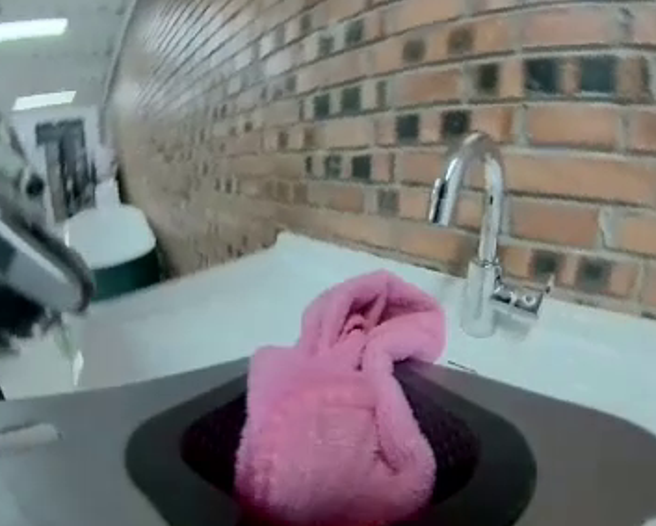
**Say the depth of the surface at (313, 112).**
0.534 m.

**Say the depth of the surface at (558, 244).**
0.306 m.

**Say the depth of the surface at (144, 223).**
2.151 m.

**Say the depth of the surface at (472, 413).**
0.068 m.

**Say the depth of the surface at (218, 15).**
0.679 m.

